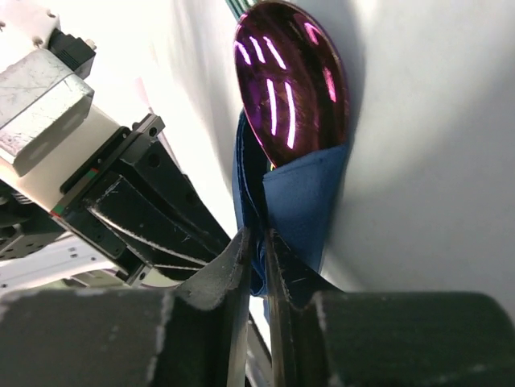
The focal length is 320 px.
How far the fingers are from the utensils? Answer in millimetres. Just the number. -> 77
